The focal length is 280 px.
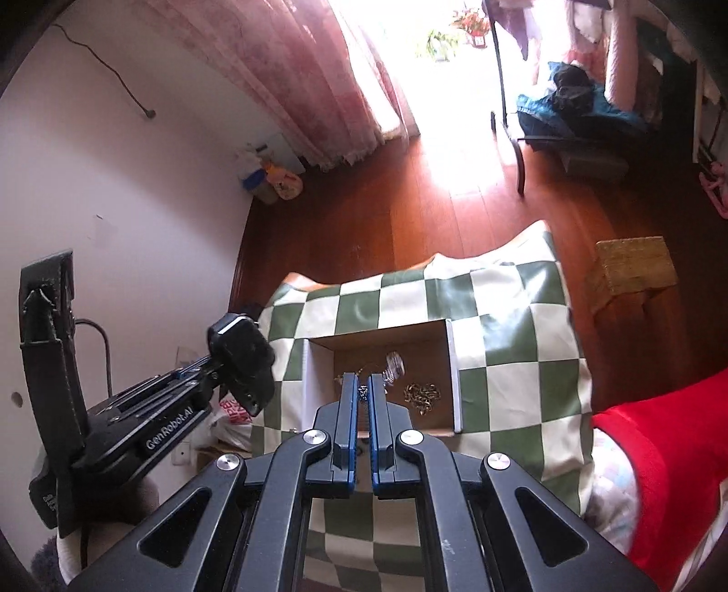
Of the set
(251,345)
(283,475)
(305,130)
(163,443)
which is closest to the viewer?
(283,475)

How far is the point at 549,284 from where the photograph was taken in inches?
13.56

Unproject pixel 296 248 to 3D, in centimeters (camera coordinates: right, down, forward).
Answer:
(-28.9, -26.8, 120.1)

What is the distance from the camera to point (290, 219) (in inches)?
50.88

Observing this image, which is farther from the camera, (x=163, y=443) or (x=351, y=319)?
(x=351, y=319)

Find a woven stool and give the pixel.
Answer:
(633, 269)

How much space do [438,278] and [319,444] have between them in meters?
0.388

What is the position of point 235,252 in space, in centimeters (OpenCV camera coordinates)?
(-60.2, -26.9, 122.6)

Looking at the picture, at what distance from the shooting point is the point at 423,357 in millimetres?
350

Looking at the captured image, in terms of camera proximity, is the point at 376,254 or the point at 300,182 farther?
the point at 300,182

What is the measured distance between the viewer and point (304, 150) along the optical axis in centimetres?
120.4

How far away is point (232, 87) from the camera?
862 mm

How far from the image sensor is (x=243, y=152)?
1.210m

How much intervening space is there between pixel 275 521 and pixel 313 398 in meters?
0.302

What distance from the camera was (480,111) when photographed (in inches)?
42.85

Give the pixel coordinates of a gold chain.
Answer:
(422, 395)

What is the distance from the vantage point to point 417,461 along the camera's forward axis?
7.0 centimetres

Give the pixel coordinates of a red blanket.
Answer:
(660, 446)

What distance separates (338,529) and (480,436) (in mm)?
240

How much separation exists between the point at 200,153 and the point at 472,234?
49.23 inches

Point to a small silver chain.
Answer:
(363, 393)
